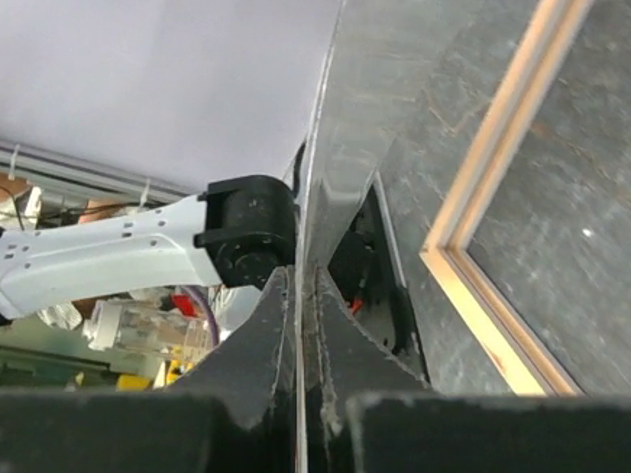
Operator: Which is nearer to us in this shot, pixel (49, 86) or pixel (382, 253)?
Robot: pixel (382, 253)
Operator: What's the 3D distance pixel (49, 86) to pixel (158, 162)?
Robot: around 16.9 centimeters
Operator: Tell me the distance between the camera and pixel (158, 162).
Robot: around 84.9 centimeters
